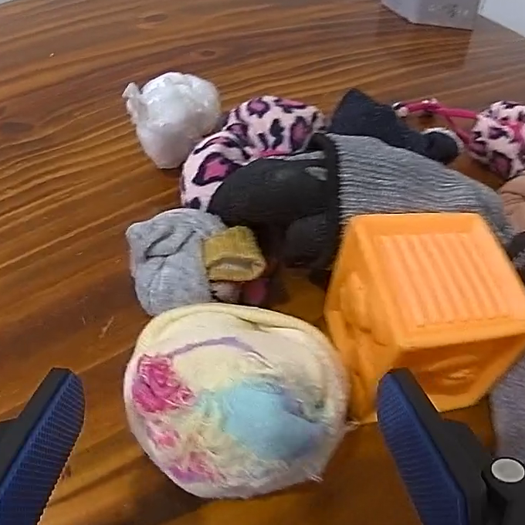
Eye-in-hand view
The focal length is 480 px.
Question: Pushing the pastel fuzzy fabric ball over toward the light-orange ribbed rubber cube near x=430, y=299: left or right, camera view?
Answer: right

Question: Sweeping the light-orange ribbed rubber cube near x=430, y=299 closer to the pastel fuzzy fabric ball: fingers go on which side of the light-orange ribbed rubber cube near x=430, y=299, left or right, in the camera view?
Answer: right

Question: If a gradient fades the image to black at its top edge, which of the light-orange ribbed rubber cube near x=430, y=299 or the pastel fuzzy fabric ball would be dimmed more?
Answer: the light-orange ribbed rubber cube

Question: Rejecting the object shown higher in the frame, which of the pastel fuzzy fabric ball or the light-orange ribbed rubber cube near x=430, y=299 would be chosen?
Answer: the pastel fuzzy fabric ball

